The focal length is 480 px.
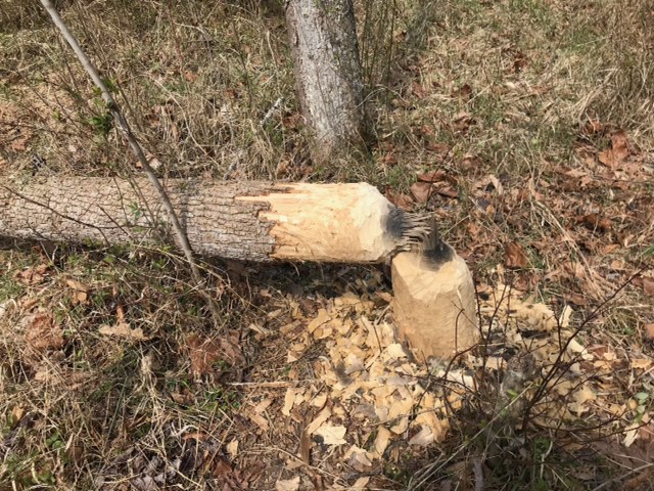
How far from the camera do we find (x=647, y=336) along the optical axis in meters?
2.28

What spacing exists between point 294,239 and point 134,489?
1.29 meters

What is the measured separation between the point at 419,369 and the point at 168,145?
87.7 inches

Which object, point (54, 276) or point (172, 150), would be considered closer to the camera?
point (54, 276)

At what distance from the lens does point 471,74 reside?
366 centimetres

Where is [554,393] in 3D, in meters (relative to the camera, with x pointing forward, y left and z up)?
(2.03, -0.97, -0.63)

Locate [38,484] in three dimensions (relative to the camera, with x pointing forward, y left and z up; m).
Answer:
(2.03, 1.23, -1.02)

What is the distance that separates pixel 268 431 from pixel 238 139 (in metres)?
1.92

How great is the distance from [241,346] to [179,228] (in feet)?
2.45

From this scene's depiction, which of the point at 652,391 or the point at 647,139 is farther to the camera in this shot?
the point at 647,139

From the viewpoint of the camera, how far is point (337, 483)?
6.61 feet

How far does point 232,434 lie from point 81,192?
1551mm

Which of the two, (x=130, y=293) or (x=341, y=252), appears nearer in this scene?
(x=341, y=252)

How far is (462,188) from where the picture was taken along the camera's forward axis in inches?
117

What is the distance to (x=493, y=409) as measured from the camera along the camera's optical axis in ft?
5.82

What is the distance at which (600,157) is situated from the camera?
3084 mm

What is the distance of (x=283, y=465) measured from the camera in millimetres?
2135

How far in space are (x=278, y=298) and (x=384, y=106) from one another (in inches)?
64.1

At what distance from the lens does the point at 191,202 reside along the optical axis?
242 centimetres

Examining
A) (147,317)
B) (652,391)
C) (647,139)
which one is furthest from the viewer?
(647,139)

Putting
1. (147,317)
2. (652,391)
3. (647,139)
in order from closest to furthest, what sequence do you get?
(652,391)
(147,317)
(647,139)

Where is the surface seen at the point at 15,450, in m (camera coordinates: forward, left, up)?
(2.13, 1.40, -0.92)

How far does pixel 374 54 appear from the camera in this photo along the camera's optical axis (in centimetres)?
335
